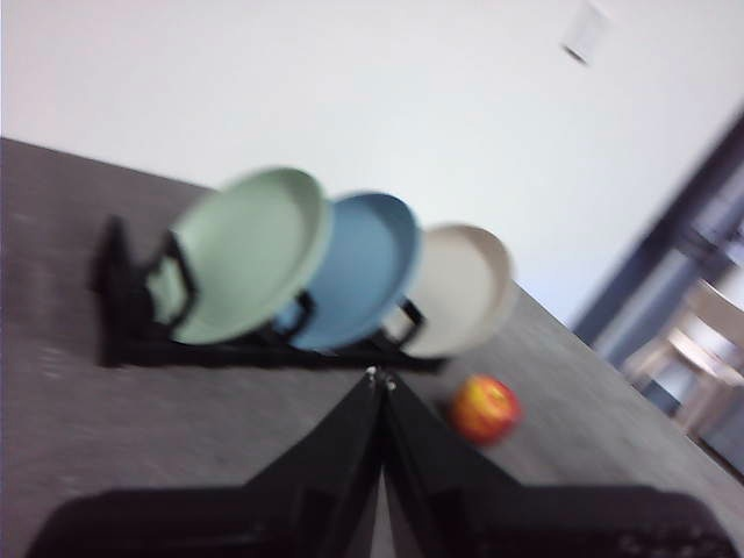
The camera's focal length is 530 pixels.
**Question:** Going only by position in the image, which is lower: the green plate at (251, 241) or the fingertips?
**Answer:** The fingertips are lower in the image.

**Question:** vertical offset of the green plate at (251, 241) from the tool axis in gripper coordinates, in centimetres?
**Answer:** Shift 7.6 cm down.

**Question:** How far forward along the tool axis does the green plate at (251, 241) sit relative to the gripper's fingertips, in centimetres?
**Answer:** 38.9 cm forward.

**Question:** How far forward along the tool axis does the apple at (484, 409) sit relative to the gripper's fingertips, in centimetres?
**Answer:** 35.4 cm forward.

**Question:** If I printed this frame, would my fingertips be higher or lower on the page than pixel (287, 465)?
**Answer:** The fingertips are higher in the frame.

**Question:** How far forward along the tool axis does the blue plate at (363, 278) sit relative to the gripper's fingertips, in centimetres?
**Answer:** 40.8 cm forward.

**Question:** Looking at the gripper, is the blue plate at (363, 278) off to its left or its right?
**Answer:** Left, as far as I can tell.

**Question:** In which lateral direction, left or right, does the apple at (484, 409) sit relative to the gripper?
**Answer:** Confirmed: right.

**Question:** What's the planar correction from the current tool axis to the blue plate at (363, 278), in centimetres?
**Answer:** The gripper should go 1.8 cm to the left and 12.2 cm down.

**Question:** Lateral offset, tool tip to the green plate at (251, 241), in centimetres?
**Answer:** Estimate: 12.8 cm to the left.

